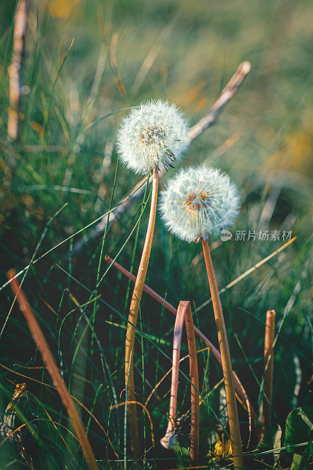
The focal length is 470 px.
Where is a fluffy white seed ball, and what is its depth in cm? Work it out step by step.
Position in the image: (199, 202)
Edges: (162, 218), (235, 187)
Size in the image = √((235 - 162)² + (218 - 187)²) = 79 px
True size ≈ 4.5 cm
Depth = focal length · true size / size in the image = 470 · 4.5 / 79 = 26.8 cm
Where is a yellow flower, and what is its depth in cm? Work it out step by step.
Position in the image: (221, 449)
Edges: (214, 461), (224, 434)
Size in the image = √((224 - 214)² + (461 - 434)²) = 29 px
True size ≈ 1.8 cm
Depth = focal length · true size / size in the image = 470 · 1.8 / 29 = 29.2 cm
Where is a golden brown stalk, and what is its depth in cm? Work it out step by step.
Position in the image: (134, 316)
Edges: (134, 455), (155, 171)
Size in the image = √((155 - 134)² + (455 - 171)²) = 285 px
True size ≈ 15.1 cm
Depth = focal length · true size / size in the image = 470 · 15.1 / 285 = 24.9 cm
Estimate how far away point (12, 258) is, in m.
0.38
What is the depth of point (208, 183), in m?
0.26
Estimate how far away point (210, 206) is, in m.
0.26
